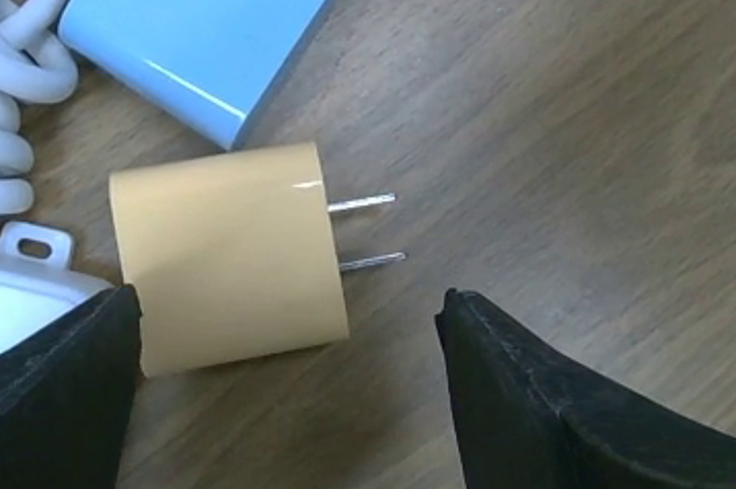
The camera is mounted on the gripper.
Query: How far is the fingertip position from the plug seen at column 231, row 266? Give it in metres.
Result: 0.015 metres
